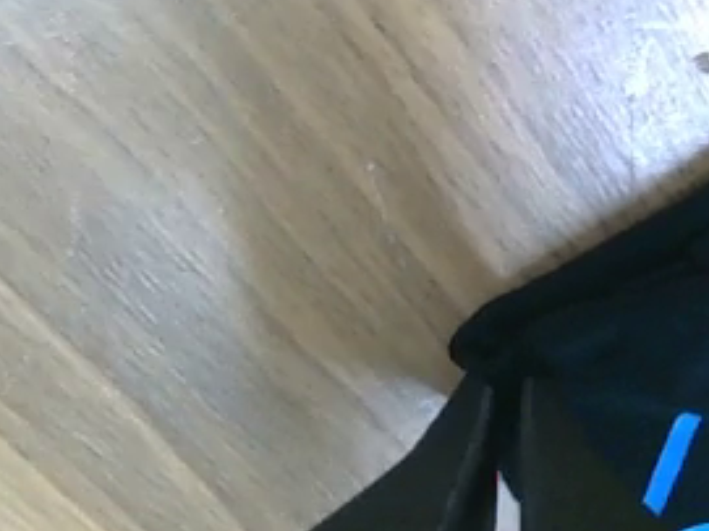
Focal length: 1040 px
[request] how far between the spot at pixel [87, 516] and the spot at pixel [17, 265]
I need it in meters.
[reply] About 0.042 m
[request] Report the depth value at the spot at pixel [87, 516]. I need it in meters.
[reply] About 0.161 m
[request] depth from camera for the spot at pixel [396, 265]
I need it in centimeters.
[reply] About 14.2 cm
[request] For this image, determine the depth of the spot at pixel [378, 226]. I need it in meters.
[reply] About 0.139 m
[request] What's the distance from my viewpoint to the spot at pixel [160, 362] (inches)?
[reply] About 5.9 in
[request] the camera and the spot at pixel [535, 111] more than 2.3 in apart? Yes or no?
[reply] Yes
